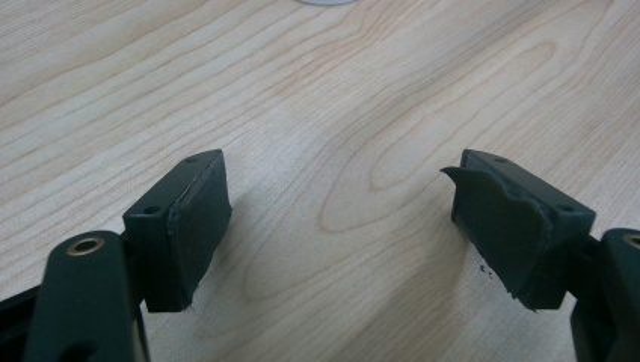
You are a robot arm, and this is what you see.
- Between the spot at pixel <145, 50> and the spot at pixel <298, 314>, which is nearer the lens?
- the spot at pixel <298, 314>
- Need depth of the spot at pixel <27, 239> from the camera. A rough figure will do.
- 10 cm
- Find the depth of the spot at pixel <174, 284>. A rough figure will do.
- 7 cm
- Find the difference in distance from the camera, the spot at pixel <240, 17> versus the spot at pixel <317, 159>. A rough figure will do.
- 3 cm
